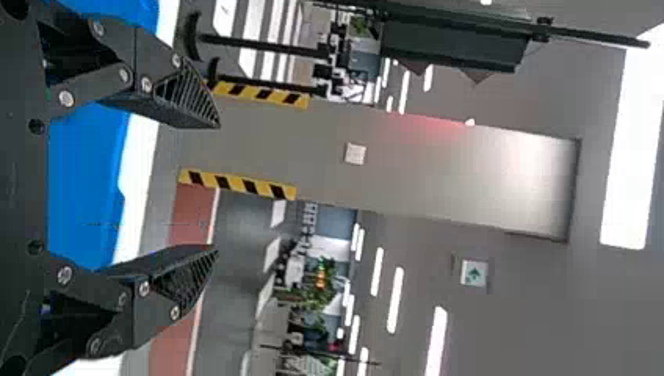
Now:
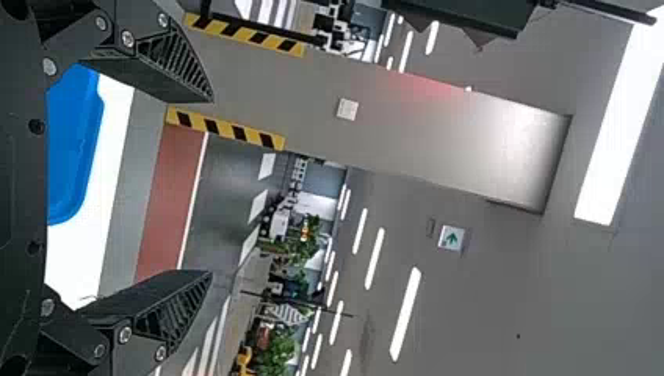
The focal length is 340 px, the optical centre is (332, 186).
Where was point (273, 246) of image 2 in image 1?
[290, 294]
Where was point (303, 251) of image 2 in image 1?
[320, 297]
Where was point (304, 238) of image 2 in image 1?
[321, 284]
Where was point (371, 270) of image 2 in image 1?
[394, 312]
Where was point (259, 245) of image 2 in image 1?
[275, 294]
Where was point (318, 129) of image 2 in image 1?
[328, 176]
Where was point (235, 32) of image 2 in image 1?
[241, 91]
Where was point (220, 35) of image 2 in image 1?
[226, 95]
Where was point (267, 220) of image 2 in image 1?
[281, 267]
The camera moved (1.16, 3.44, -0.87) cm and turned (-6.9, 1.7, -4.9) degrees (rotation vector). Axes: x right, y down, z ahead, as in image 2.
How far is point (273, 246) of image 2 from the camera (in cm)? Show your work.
Match in image 1: (290, 294)
Lens distortion: small
Corrected for the turn = (290, 294) rotated by (6.9, -1.7, 4.9) degrees = (274, 247)
Parallax in x = 274 - 273 = 1 px, too small to triangulate
Depth ≈ 909.7 cm
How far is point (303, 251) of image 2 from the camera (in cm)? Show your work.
Match in image 1: (320, 297)
Lens distortion: small
Corrected for the turn = (320, 297) rotated by (6.9, -1.7, 4.9) degrees = (303, 252)
Parallax in y = 252 - 251 = 1 px, too small to triangulate
Depth ≈ 966.2 cm
